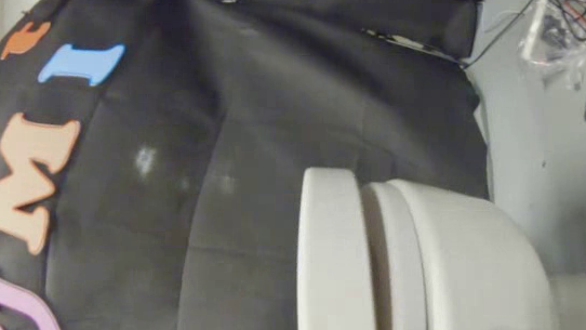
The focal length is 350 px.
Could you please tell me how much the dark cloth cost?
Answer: I can't tell that from the photo.
What depth would a depth sensor at the camera report for the surface at (303, 168)? Give it in mm.
Answer: Roughly 783 mm
Estimate the camera's range to the black cloth wall at pixel (226, 137). Give it in mm.
Answer: Roughly 803 mm
Distance of the surface at (296, 118) from the lens? Give it in mm.
Answer: Roughly 836 mm
what depth is the surface at (297, 158) at
Give it in mm.
Answer: Roughly 791 mm
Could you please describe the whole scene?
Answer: A dark, creased cloth covers most of the view, with several colourful letter-like shapes along the left side. A smooth white object with rounded edges sits at the lower right. Beyond the cloth on the right is a pale surface, with some clear plastic and thin dark wires near the top corner.
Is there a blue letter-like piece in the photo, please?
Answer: Yes, there is.
